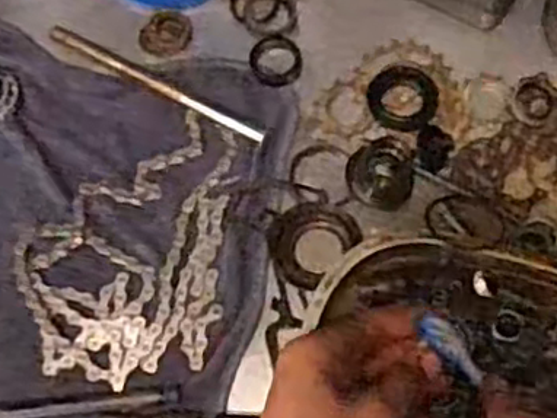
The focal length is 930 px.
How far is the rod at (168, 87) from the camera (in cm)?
64.7
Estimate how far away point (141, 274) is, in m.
0.600
